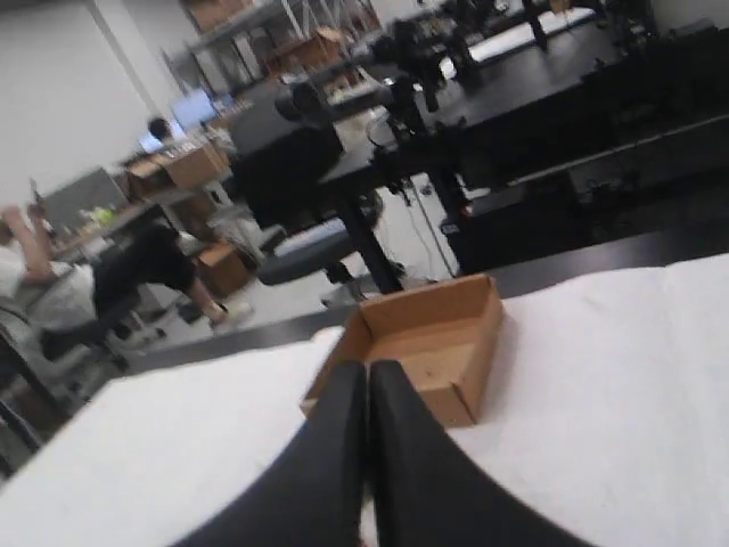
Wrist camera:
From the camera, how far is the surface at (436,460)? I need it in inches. About 3.2 inches.
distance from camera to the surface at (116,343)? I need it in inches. About 104.8 inches.
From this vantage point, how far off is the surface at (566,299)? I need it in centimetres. About 51.2 centimetres.
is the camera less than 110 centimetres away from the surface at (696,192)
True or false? False.
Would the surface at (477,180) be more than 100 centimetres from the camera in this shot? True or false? True.
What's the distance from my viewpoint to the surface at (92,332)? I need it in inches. About 90.9 inches.
